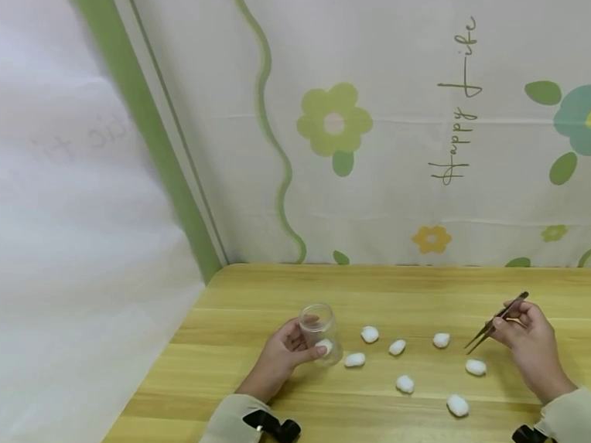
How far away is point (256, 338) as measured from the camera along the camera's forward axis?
670mm

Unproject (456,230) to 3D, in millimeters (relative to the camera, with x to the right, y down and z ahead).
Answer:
(319, 18, 672)

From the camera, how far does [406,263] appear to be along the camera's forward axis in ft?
2.48

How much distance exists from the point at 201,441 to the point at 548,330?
1.560ft

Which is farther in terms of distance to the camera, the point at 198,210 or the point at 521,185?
the point at 198,210

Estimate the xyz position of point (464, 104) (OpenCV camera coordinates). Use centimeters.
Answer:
(26.0, -20.5, 52.7)

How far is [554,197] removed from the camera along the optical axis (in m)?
0.57

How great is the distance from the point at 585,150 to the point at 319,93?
1.458 feet

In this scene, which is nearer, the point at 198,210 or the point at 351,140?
the point at 351,140

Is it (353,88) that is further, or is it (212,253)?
(212,253)

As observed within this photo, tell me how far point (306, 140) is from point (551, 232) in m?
0.51

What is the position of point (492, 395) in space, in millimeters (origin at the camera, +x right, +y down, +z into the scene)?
(289, 288, 475)

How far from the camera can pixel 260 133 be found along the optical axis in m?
0.67

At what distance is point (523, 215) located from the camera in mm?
613

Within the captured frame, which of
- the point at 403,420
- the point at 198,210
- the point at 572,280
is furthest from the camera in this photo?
the point at 198,210

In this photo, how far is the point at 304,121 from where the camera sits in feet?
2.03

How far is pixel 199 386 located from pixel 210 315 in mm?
159

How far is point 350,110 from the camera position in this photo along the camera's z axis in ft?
1.93

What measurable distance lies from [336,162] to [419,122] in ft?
0.53

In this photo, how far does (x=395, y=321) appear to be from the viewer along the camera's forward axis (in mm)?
633

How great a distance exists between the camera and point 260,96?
0.63 metres

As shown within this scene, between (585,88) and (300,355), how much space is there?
605 mm

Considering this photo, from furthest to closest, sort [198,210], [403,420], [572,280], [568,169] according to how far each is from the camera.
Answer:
[198,210], [572,280], [568,169], [403,420]
